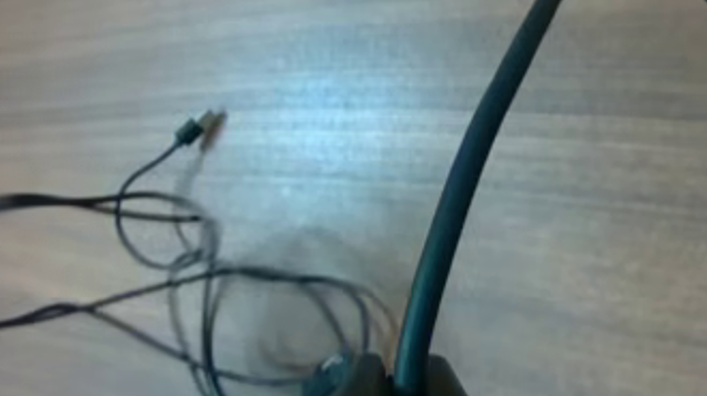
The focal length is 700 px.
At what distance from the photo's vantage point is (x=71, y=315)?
531 millimetres

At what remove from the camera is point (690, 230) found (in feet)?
1.00

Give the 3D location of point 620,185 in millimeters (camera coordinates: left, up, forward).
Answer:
(-127, 6, 322)

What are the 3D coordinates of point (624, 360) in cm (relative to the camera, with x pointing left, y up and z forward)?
(-12.4, -7.4, 31.6)

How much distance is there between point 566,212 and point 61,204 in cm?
39.3

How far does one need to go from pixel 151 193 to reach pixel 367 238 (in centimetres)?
18.3

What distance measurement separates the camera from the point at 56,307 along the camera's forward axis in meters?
0.54

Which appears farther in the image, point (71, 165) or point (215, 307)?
point (71, 165)

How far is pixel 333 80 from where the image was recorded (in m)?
0.42

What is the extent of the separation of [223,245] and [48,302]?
18.0cm

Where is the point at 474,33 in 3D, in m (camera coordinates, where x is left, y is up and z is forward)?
(-0.067, 0.090, 0.371)

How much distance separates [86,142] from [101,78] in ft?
0.17

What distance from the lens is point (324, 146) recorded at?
0.42m

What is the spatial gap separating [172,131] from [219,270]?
0.11 meters

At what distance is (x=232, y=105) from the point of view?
0.47 m

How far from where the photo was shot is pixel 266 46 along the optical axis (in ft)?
1.49

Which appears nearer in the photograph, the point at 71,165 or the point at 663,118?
the point at 663,118

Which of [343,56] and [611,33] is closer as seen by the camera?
[611,33]

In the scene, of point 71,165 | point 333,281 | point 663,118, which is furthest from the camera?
point 71,165

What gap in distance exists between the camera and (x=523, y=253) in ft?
1.14

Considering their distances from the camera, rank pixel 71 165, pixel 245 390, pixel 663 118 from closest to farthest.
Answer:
pixel 663 118 → pixel 245 390 → pixel 71 165

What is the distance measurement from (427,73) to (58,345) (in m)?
0.34

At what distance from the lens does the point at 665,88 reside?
0.31m
